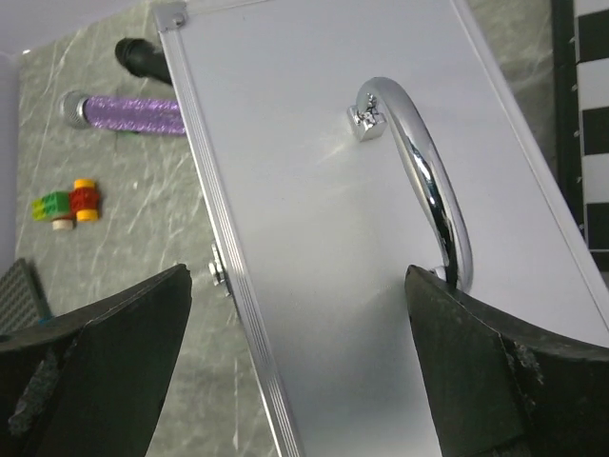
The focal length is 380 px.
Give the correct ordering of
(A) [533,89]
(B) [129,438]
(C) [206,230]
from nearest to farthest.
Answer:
1. (B) [129,438]
2. (A) [533,89]
3. (C) [206,230]

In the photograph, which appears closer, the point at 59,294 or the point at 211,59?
the point at 211,59

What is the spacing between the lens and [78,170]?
59.7cm

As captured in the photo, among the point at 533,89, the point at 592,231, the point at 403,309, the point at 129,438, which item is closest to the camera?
the point at 129,438

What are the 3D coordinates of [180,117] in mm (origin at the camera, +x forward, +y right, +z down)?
(448, -158, -132)

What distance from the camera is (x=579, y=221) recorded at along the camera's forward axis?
27.9 cm

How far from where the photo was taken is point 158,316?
0.12m

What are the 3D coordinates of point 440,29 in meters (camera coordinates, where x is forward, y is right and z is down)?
(0.172, 0.060, -0.092)

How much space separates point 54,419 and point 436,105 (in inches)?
6.49

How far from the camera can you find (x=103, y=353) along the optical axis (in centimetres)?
8.7

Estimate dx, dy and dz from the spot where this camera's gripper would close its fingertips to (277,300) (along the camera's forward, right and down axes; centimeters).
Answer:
(-0.9, -0.7, 0.9)

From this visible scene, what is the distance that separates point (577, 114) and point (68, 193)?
63.0cm

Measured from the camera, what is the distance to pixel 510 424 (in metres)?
0.07

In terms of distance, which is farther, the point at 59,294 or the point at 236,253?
the point at 59,294

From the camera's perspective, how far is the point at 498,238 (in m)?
0.15

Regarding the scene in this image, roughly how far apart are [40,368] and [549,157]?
1.155ft

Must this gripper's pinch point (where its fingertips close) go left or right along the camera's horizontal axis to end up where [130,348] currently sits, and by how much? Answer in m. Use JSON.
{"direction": "left", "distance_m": 0.043}

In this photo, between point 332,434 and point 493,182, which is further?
point 493,182

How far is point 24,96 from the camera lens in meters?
0.68

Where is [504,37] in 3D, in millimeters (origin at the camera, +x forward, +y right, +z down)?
(323, 169, -165)

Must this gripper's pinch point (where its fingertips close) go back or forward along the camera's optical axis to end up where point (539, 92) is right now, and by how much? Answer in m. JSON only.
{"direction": "forward", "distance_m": 0.161}

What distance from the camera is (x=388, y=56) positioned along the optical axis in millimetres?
168

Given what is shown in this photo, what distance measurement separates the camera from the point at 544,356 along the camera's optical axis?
0.06 m

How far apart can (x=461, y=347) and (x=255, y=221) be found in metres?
0.09

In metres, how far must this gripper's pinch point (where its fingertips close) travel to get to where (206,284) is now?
0.35

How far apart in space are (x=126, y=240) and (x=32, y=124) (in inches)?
13.15

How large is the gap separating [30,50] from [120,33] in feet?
0.82
